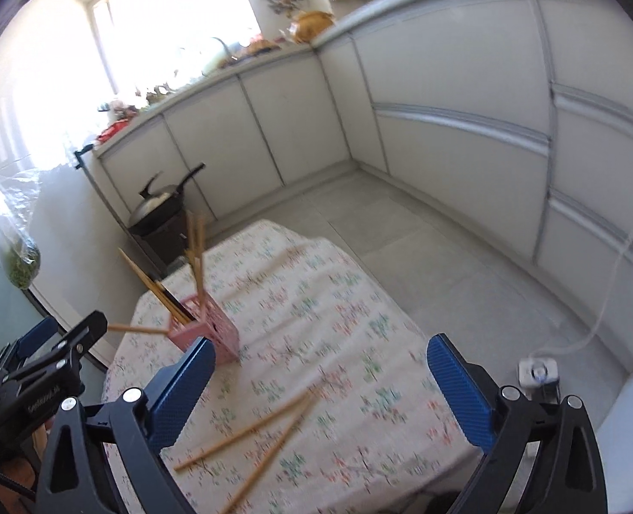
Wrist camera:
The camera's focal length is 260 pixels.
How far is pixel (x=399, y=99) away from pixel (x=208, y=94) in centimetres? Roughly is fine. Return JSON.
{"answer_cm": 86}

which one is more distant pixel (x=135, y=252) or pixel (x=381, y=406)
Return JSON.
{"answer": "pixel (x=135, y=252)"}

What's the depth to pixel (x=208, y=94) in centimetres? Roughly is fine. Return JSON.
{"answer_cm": 100}

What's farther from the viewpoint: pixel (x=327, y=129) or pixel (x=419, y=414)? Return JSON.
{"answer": "pixel (x=327, y=129)"}

